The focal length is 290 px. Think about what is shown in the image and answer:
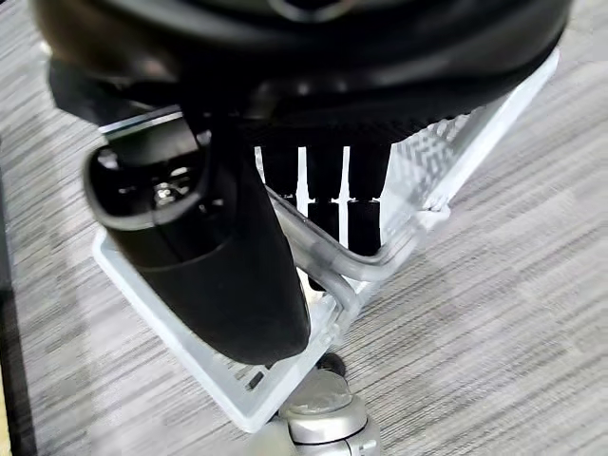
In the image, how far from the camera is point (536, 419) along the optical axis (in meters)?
0.505

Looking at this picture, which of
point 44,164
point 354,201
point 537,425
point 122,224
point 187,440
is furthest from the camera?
point 44,164

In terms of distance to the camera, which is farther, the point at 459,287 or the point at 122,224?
the point at 459,287

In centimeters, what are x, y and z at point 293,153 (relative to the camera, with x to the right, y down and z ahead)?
(-0.5, -3.7, 12.8)

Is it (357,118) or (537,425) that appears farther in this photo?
(537,425)

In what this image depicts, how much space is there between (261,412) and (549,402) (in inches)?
21.86

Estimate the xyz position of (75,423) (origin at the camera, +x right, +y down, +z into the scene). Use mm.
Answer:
(-527, 431, 653)

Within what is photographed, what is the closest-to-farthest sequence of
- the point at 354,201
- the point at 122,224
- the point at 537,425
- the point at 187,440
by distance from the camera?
the point at 122,224, the point at 354,201, the point at 537,425, the point at 187,440

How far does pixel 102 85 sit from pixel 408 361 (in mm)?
629

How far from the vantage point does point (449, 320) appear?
0.570 metres

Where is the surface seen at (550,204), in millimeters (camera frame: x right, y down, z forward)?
(507, -65, 591)

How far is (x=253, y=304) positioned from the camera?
0.074 meters

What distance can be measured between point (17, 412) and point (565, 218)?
1.321m

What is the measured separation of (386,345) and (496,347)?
0.202 metres

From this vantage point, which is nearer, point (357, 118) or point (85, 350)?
point (357, 118)

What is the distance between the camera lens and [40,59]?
3.586 ft

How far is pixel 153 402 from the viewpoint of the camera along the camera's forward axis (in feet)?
2.082

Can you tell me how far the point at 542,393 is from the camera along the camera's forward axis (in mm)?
512

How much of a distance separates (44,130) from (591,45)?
1586 millimetres

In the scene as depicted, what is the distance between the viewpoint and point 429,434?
0.527 meters

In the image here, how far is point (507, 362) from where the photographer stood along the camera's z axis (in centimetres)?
53.5

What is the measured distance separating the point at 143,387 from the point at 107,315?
0.661 ft

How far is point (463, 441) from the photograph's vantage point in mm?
516
